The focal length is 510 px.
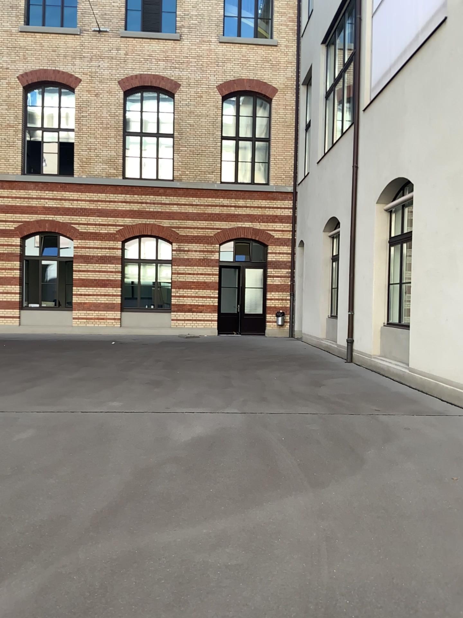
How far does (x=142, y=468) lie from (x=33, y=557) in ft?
4.43

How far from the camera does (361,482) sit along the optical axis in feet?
12.2

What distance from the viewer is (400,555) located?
2.70 metres

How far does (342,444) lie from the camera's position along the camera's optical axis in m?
4.63

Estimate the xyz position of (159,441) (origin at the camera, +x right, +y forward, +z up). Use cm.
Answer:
(-66, 461, -120)

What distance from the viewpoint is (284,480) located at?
3756 millimetres

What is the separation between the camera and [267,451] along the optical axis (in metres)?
4.41

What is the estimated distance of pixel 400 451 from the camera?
14.7ft

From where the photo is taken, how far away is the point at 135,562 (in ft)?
8.55

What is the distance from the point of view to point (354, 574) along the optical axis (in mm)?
2518

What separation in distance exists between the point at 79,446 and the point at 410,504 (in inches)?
106

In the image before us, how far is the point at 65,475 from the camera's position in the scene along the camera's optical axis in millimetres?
3783

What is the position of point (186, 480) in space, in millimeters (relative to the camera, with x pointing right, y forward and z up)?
(-338, 3721, -1251)

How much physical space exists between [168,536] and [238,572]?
52 cm

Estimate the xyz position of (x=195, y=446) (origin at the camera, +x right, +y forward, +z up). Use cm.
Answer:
(-32, 449, -122)
